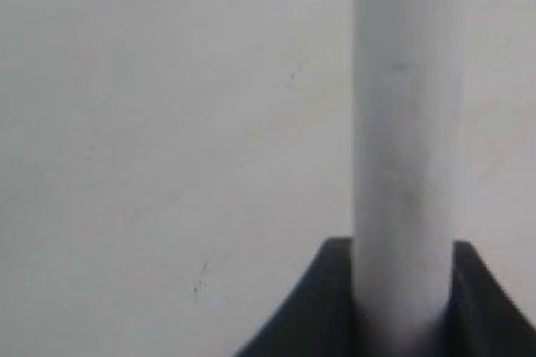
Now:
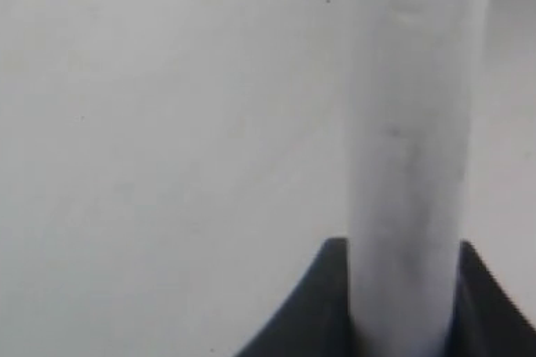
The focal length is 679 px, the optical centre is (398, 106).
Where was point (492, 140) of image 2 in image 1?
out of view
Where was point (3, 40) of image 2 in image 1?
out of view
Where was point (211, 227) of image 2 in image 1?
[138, 9]
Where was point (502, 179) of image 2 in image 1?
[470, 17]
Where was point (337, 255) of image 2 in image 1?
on the gripper
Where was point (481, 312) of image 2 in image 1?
on the gripper
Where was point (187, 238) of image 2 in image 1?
[106, 16]
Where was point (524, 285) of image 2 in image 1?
[460, 126]
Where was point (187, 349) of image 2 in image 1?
[68, 139]
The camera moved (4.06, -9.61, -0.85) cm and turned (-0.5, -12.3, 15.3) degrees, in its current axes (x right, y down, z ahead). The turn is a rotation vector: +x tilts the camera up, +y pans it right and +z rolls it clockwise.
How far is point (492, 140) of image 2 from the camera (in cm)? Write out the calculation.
Same point in image 1: out of view, so can't triangulate
Depth by eye ≈ 31.8 cm
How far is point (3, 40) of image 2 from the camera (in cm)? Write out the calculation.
Same point in image 1: out of view, so can't triangulate
Depth by eye ≈ 42.2 cm
